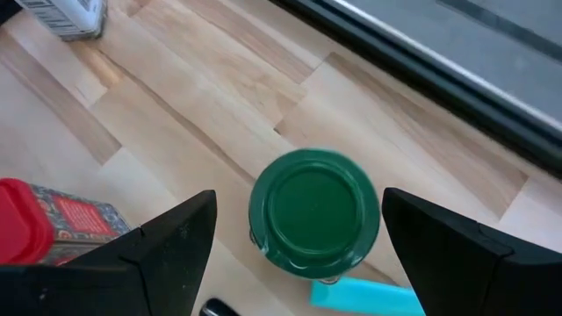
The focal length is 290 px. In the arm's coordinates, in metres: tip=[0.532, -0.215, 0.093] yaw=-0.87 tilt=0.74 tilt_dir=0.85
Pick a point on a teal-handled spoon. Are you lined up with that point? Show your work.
Teal-handled spoon: at (364, 294)
Going straight down, the gripper lands at: (307, 205)
Gap right in the picture ≈ 0.029 m
Gap up in the picture ≈ -0.038 m
Picture right, in the arm's axes = (cos(yaw), sin(yaw)) = (cos(-0.87), sin(-0.87)) = (0.645, -0.764)
Picture up, in the arm's axes = (-sin(yaw), cos(yaw)) = (0.764, 0.645)
Move = gap right × picture right + gap up × picture up = 0.029 × (0.645, -0.764) + (-0.038) × (0.764, 0.645) = (-0.010, -0.047) m
Target = tip + move = (0.532, -0.215) + (-0.010, -0.047) = (0.522, -0.262) m
Distance to move = √((-0.010)² + (-0.047)²) = 0.048 m
Lined up (within 0.02 m)? 0.048 ≥ 0.02, so no
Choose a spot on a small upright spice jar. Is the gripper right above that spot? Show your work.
Small upright spice jar: at (313, 209)
Going straight down, the gripper lands at: (307, 205)
Gap right in the picture ≈ 0.003 m
Gap up in the picture ≈ -0.005 m
Picture right, in the arm's axes = (cos(yaw), sin(yaw)) = (cos(-0.87), sin(-0.87)) = (0.645, -0.764)
Picture up, in the arm's axes = (-sin(yaw), cos(yaw)) = (0.764, 0.645)
Move = gap right × picture right + gap up × picture up = 0.003 × (0.645, -0.764) + (-0.005) × (0.764, 0.645) = (-0.002, -0.006) m
Target = tip + move = (0.532, -0.215) + (-0.002, -0.006) = (0.530, -0.221) m
Distance to move = √((-0.002)² + (-0.006)²) = 0.006 m
Lined up (within 0.02 m)? 0.006 < 0.02, so yes
